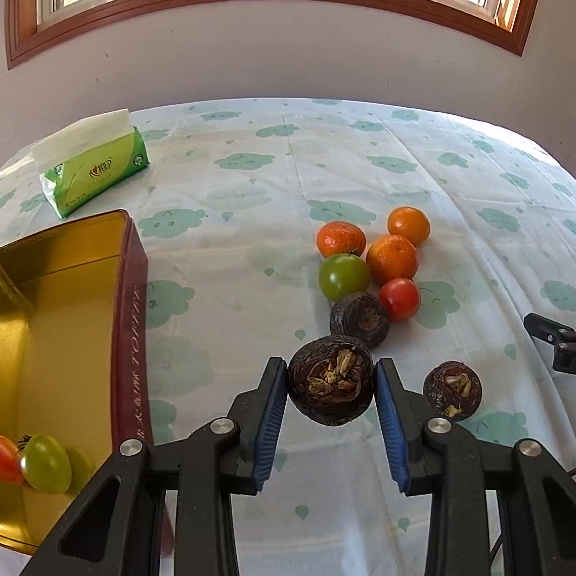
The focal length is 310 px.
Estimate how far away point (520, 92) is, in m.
0.750
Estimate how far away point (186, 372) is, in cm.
18.0
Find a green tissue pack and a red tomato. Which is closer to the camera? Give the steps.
Green tissue pack: pixel (93, 166), depth ≈ 25.6 cm
Red tomato: pixel (399, 299), depth ≈ 21.1 cm
Compare the depths: 21.1 < 25.6
Closer to the camera: red tomato
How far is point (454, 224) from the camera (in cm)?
31.8
